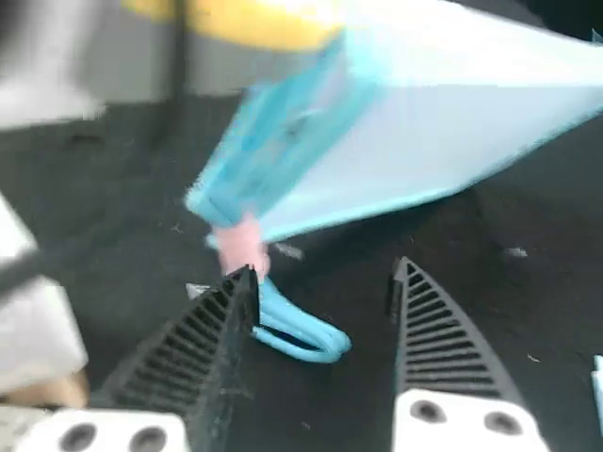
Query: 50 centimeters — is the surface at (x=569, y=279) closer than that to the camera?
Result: Yes
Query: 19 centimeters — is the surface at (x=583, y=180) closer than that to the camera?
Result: No
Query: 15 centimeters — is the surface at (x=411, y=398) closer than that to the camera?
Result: Yes
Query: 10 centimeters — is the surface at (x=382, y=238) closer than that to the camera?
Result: No
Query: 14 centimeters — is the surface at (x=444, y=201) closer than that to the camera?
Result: No
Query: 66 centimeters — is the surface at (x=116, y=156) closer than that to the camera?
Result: Yes
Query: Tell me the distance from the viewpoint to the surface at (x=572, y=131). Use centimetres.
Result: 35.9
